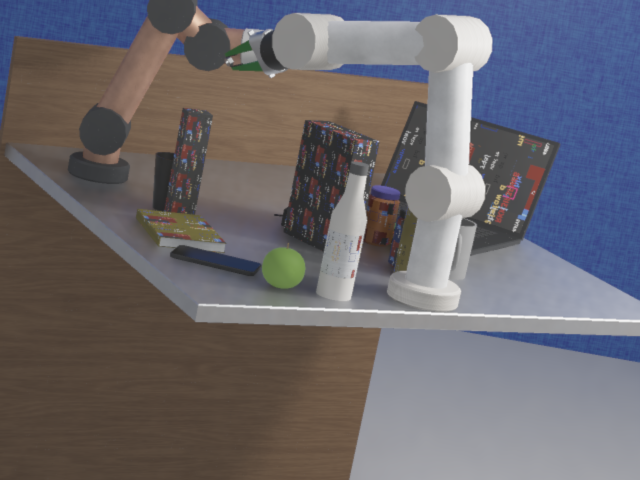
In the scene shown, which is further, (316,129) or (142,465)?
(142,465)

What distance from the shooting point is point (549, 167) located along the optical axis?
3.589m

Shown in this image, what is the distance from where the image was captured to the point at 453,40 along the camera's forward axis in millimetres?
2861

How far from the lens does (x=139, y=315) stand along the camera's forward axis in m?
3.836

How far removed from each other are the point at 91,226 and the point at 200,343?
849mm

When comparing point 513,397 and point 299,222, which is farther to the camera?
point 513,397

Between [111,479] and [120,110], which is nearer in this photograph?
[120,110]

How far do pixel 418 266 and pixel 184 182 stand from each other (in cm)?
50.3

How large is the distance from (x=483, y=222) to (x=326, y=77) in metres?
0.526

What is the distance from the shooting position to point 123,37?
564.7 centimetres

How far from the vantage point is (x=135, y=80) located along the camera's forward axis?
132.06 inches

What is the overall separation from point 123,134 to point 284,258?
63.5 centimetres

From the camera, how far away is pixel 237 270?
2.939m

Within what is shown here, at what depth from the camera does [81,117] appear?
11.908 feet

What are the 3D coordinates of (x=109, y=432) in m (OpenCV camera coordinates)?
(-0.474, 0.434, 3.892)

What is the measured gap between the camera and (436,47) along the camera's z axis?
2883 mm

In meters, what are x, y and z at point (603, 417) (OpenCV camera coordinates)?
(0.874, 0.547, 5.322)
